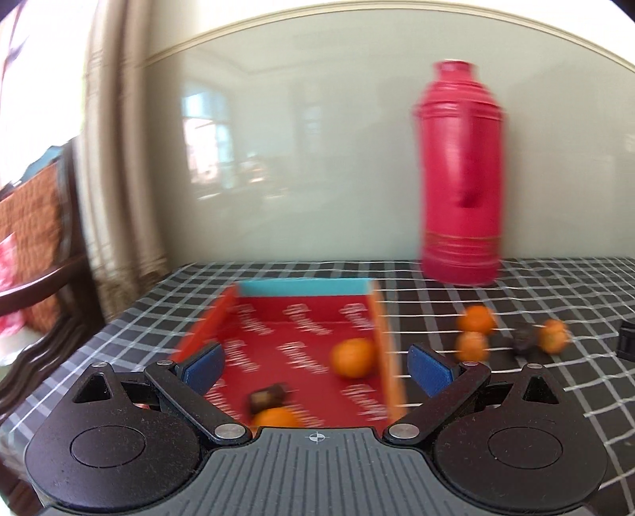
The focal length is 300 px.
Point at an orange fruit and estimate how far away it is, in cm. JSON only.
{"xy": [353, 355], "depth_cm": 25.1}
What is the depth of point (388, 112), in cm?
49.0
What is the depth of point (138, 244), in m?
0.57
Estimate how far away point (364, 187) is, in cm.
54.7
